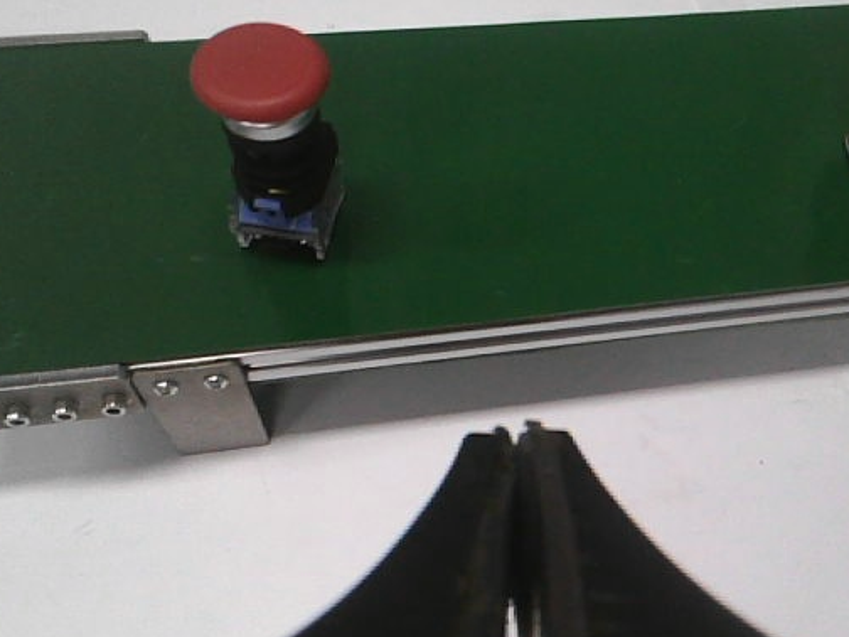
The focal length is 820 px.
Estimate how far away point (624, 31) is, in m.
0.372
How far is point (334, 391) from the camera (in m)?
0.344
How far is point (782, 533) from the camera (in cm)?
32.8
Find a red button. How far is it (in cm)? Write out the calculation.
Location: (261, 71)
Edge pixels: (191, 73), (329, 73)
Size in pixels = 329 - 191 = 138 px
Real size: about 3.8 cm
Depth = focal length * real size / size in pixels = 820 * 3.8 / 138 = 22.6 cm
